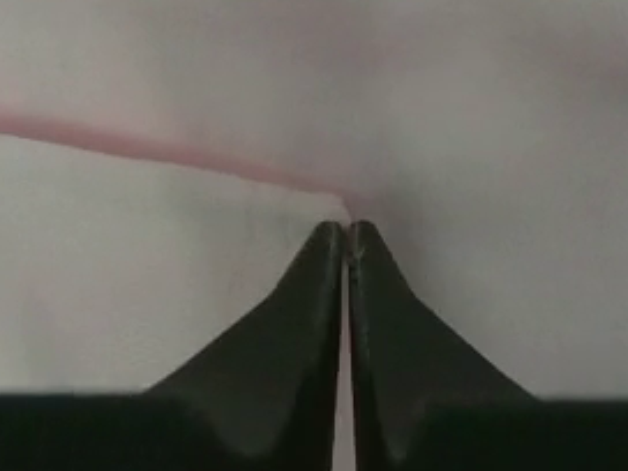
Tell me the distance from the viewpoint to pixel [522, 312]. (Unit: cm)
15.5 centimetres
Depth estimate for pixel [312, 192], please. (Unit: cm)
15.6 centimetres
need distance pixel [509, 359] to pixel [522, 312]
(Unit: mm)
9 millimetres
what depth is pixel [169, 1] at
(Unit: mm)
150 millimetres
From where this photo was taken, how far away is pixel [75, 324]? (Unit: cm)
18.3 centimetres
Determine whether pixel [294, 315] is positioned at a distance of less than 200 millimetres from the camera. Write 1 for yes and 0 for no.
1
